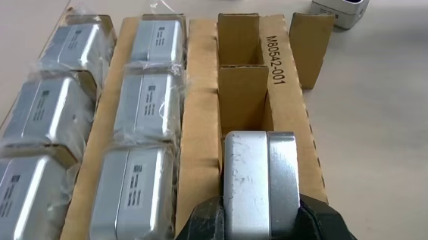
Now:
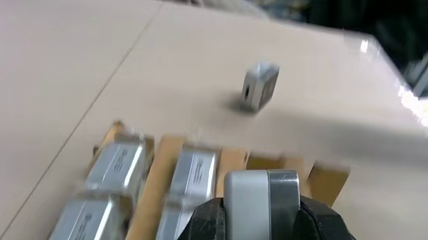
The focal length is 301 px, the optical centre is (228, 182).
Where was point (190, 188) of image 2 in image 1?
[152, 52]
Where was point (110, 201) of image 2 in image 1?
[67, 77]
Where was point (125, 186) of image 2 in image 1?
[82, 61]
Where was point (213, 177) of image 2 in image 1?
[178, 41]
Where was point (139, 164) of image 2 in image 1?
[96, 40]
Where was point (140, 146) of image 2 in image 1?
[95, 24]
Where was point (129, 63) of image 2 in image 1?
out of view
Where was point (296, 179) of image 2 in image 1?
moved
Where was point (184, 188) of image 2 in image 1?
[146, 54]
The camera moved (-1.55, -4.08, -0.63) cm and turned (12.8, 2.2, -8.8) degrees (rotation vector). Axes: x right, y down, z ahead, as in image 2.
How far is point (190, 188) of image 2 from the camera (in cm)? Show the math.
Same point in image 1: (152, 52)
Lens distortion: small
With the camera's turn undone = (152, 52) rotated by (-12.8, -2.2, 8.8) degrees = (160, 115)
Shift in y = 115 − 188 = -73 px
Pixels from centre = 115 − 182 = -67 px
Depth = (focal length × move down − pixels from centre × move ahead) ÷ shift = (301 × (-4.08) − (-67) × (-0.63)) ÷ (-73) = (-1228.08 − 42.21) ÷ (-73) = -1270.29 ÷ (-73) = 17.4 cm
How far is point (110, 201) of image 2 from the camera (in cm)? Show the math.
Same point in image 1: (67, 77)
Lens distortion: small
With the camera's turn undone = (67, 77) rotated by (-12.8, -2.2, 8.8) degrees = (74, 124)
Shift in y = 124 − 201 = -77 px
Pixels from centre = 124 − 182 = -58 px
Depth = (focal length × move down − pixels from centre × move ahead) ÷ shift = (301 × (-4.08) − (-58) × (-0.63)) ÷ (-77) = (-1228.08 − 36.54) ÷ (-77) = -1264.62 ÷ (-77) = 16.4 cm
